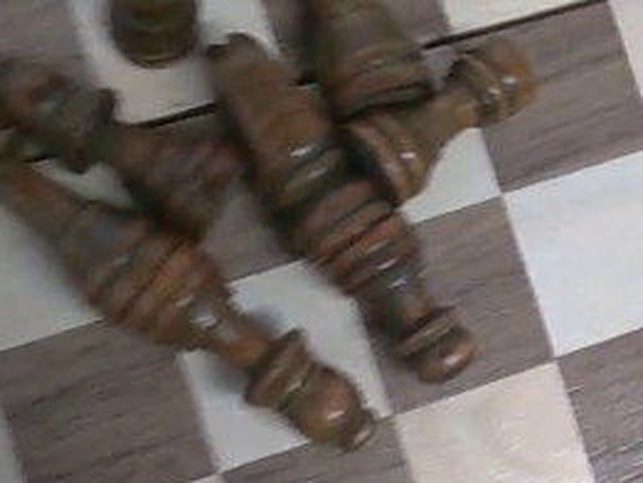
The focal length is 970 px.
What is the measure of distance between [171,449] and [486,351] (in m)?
0.056

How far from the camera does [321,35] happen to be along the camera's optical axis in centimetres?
16.1

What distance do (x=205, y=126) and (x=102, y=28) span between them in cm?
2.4

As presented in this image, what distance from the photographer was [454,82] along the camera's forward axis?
16.2 cm

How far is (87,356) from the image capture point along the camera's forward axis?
0.514ft

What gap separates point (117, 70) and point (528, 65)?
2.66 inches

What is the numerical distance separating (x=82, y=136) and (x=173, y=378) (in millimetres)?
41

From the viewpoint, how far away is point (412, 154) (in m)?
0.154

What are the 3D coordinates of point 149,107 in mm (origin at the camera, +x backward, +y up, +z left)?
(-166, 22, 29)

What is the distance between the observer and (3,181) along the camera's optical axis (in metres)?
0.147

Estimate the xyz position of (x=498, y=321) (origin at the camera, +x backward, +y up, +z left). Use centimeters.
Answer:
(-16.7, -1.4, -3.1)

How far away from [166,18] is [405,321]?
0.061 meters

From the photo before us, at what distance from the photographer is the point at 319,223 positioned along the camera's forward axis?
0.151m

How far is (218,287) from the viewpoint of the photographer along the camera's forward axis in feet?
0.488

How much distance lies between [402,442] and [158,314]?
0.048 metres

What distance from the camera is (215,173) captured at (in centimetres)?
15.0

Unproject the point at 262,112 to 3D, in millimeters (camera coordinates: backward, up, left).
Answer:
(-151, 19, 9)

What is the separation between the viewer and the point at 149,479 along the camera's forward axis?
0.506 feet
